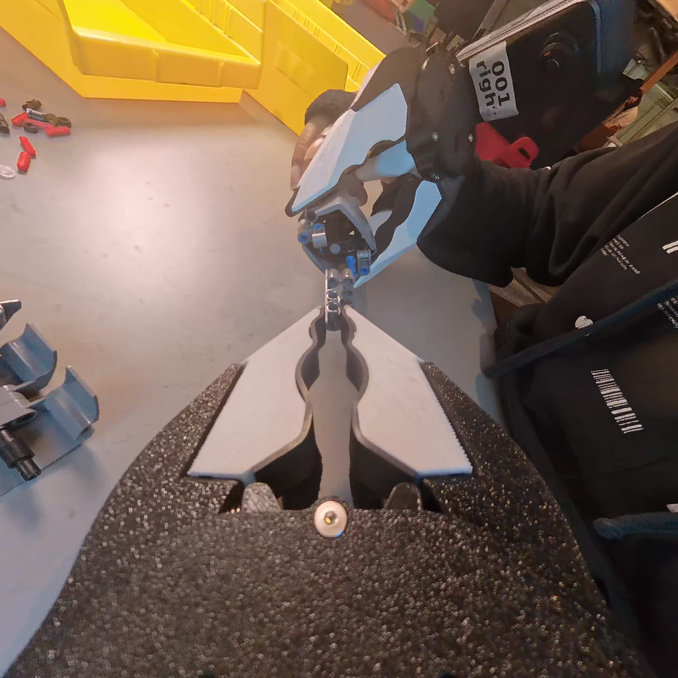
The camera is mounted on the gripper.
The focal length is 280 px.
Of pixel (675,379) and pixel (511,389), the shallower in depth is pixel (675,379).
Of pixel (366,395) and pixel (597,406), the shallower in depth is pixel (366,395).
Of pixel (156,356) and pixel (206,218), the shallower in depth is pixel (156,356).
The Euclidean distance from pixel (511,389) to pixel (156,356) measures 28.1 centimetres.
